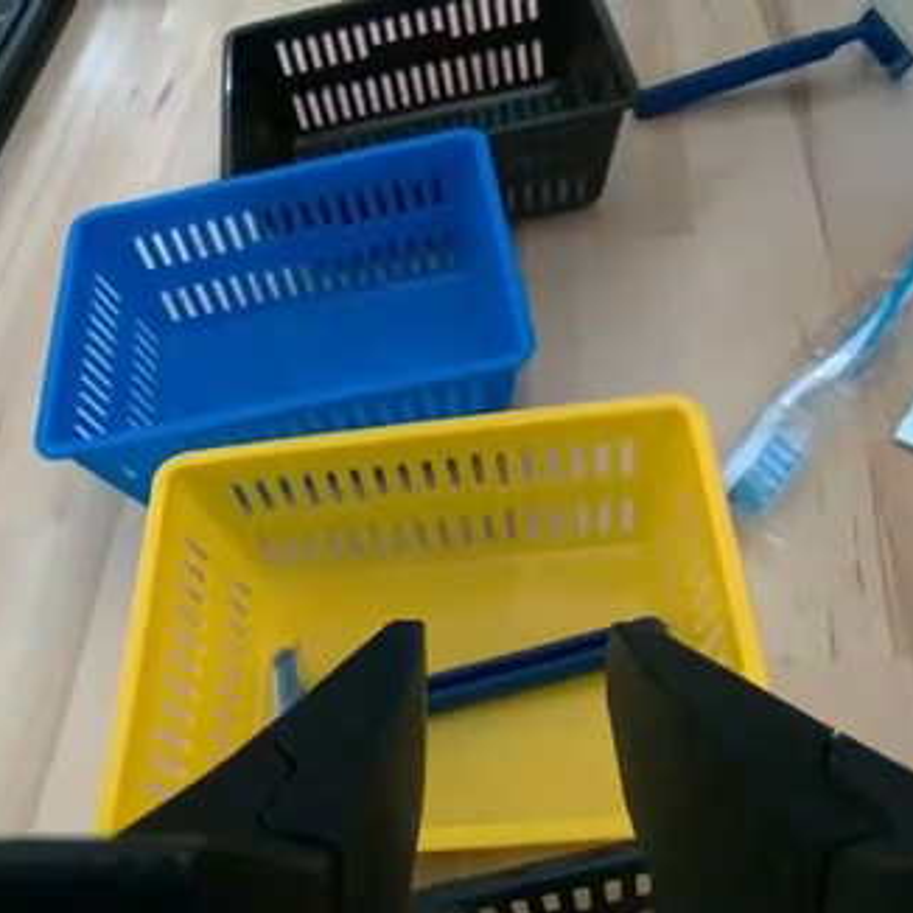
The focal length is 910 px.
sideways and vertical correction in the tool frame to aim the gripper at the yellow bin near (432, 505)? Left by 1.3 centimetres, then down by 3.4 centimetres
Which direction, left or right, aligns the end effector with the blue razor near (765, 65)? Right
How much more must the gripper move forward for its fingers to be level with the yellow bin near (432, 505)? 15.7 centimetres
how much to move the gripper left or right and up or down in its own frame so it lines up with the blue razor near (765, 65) Right by 13.0 centimetres, then up by 10.4 centimetres
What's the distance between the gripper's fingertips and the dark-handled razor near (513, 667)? 15.4 centimetres
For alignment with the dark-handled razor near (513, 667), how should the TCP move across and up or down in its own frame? Right by 1.1 centimetres, then down by 7.5 centimetres
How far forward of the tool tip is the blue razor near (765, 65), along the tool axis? 33.5 centimetres
